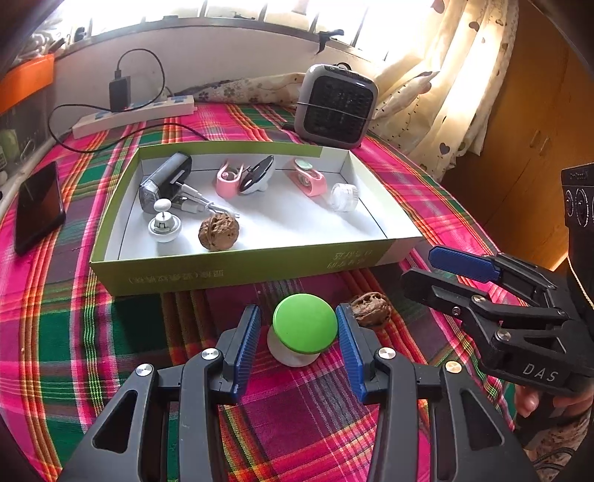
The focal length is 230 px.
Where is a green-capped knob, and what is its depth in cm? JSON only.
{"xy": [304, 322], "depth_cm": 10.8}
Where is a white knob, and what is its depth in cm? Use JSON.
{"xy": [164, 226], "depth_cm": 13.9}
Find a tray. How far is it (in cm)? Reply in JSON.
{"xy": [237, 267], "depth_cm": 12.9}
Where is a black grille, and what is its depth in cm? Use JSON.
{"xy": [336, 105], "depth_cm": 28.8}
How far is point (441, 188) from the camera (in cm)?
38.3
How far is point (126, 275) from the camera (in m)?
0.10
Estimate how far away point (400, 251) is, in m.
0.18
